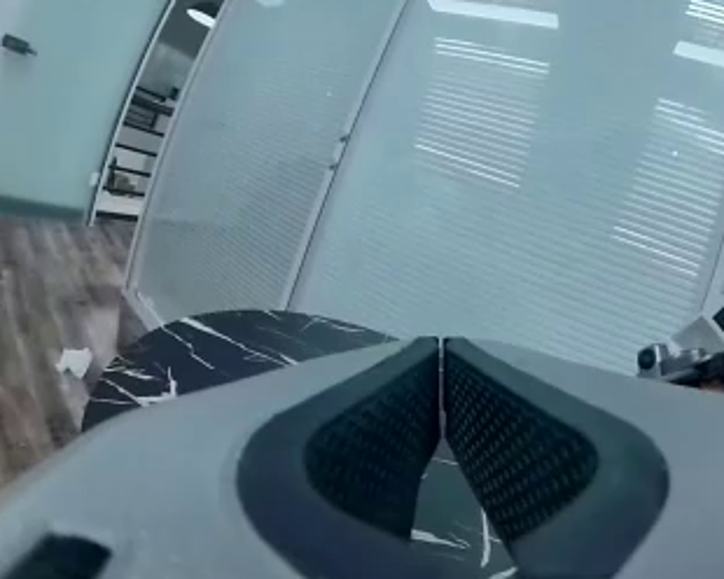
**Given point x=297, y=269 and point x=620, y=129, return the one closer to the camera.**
point x=620, y=129

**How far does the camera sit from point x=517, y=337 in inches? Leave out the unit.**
33.1

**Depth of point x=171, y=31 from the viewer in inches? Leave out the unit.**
81.2

